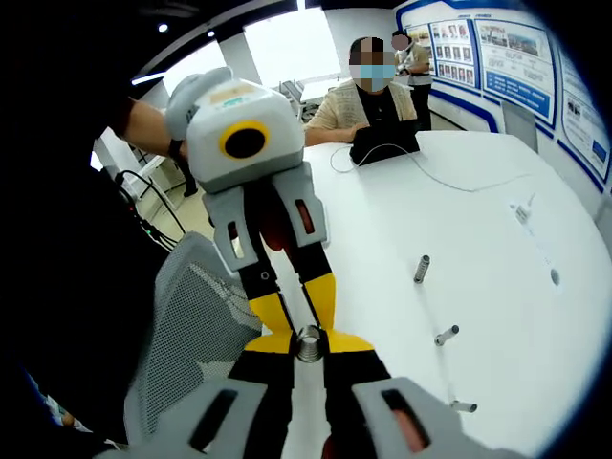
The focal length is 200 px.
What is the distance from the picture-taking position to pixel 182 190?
114.45 inches

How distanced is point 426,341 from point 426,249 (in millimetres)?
161

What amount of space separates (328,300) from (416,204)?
354mm

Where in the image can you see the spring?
(308,345)

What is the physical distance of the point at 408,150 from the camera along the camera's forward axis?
524mm

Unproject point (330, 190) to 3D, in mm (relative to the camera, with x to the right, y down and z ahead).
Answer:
(50, -112, 480)

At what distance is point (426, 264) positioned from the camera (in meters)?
0.236

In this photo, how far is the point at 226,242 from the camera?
0.418 feet

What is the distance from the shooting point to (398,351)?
0.217 m

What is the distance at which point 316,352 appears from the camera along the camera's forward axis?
97mm

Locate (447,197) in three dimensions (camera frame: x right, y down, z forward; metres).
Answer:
(0.310, -0.089, 0.373)

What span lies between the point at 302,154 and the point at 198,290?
25.5 cm

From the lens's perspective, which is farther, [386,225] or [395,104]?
[395,104]

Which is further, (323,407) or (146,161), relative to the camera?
(146,161)

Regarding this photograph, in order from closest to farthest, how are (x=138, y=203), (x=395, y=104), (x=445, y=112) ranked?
(x=395, y=104), (x=445, y=112), (x=138, y=203)

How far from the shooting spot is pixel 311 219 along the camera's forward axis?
0.135m

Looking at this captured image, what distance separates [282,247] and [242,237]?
0.038 meters

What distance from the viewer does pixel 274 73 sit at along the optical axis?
3088 millimetres
